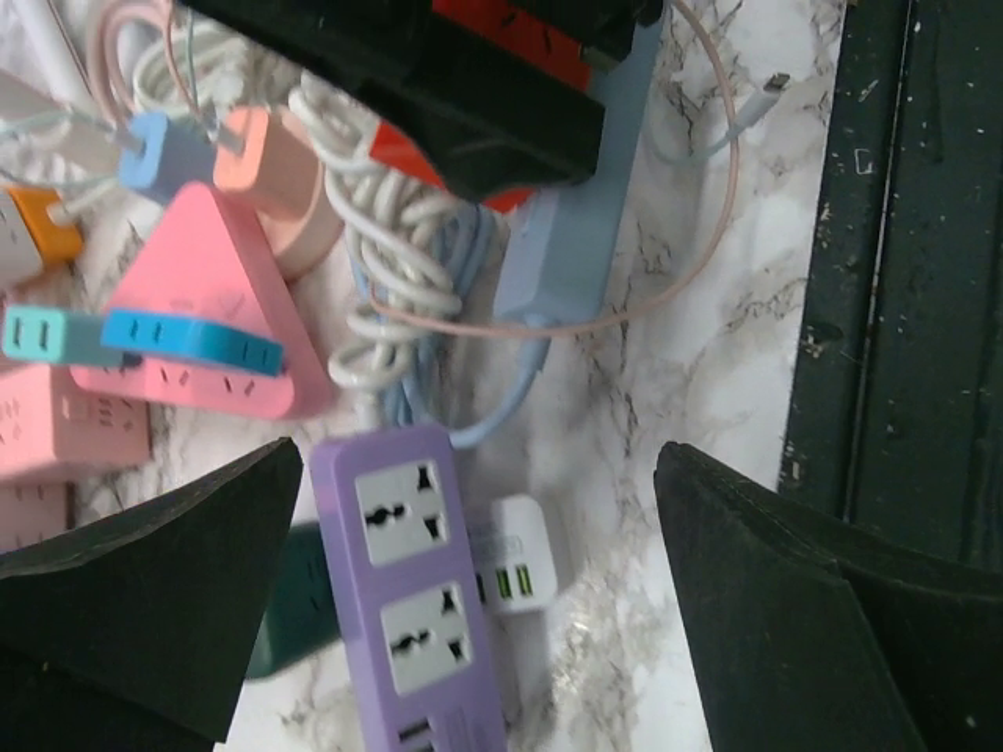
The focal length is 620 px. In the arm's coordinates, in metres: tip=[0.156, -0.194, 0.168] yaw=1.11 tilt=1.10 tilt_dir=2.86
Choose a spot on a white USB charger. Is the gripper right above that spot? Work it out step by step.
White USB charger: at (521, 572)
Going straight down, the gripper lands at: (601, 483)
Error right in the picture: about -0.032 m
Error up in the picture: about -0.039 m
Picture right, in the arm's axes = (cos(yaw), sin(yaw)) = (cos(1.11), sin(1.11)) = (0.445, 0.896)
Picture up, in the arm's axes = (-sin(yaw), cos(yaw)) = (-0.896, 0.445)
Move = error right * picture right + error up * picture up = -0.032 * (0.445, 0.896) + (-0.039) * (-0.896, 0.445) = (0.021, -0.046) m
Goal = tip + move = (0.156, -0.194) + (0.021, -0.046) = (0.177, -0.240) m
Distance to move = sqrt(0.021^2 + (-0.046)^2) = 0.051 m
Lined up (within 0.02 m)? 0.051 >= 0.02, so no
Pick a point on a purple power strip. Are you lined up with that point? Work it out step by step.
Purple power strip: at (411, 611)
Going straight down, the gripper lands at: (601, 483)
Error right in the picture: about -0.054 m
Error up in the picture: about -0.048 m
Picture right, in the arm's axes = (cos(yaw), sin(yaw)) = (cos(1.11), sin(1.11)) = (0.445, 0.896)
Picture up, in the arm's axes = (-sin(yaw), cos(yaw)) = (-0.896, 0.445)
Move = error right * picture right + error up * picture up = -0.054 * (0.445, 0.896) + (-0.048) * (-0.896, 0.445) = (0.019, -0.070) m
Goal = tip + move = (0.156, -0.194) + (0.019, -0.070) = (0.175, -0.264) m
Distance to move = sqrt(0.019^2 + (-0.070)^2) = 0.073 m
Lined up (within 0.02 m)? 0.073 >= 0.02, so no
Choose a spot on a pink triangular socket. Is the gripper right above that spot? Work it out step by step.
Pink triangular socket: at (196, 298)
Going straight down, the gripper lands at: (601, 483)
Error right in the picture: about -0.192 m
Error up in the picture: about 0.094 m
Picture right, in the arm's axes = (cos(yaw), sin(yaw)) = (cos(1.11), sin(1.11)) = (0.445, 0.896)
Picture up, in the arm's axes = (-sin(yaw), cos(yaw)) = (-0.896, 0.445)
Move = error right * picture right + error up * picture up = -0.192 * (0.445, 0.896) + 0.094 * (-0.896, 0.445) = (-0.170, -0.130) m
Goal = tip + move = (0.156, -0.194) + (-0.170, -0.130) = (-0.014, -0.324) m
Distance to move = sqrt((-0.170)^2 + (-0.130)^2) = 0.214 m
Lined up (within 0.02 m)? 0.214 >= 0.02, so no
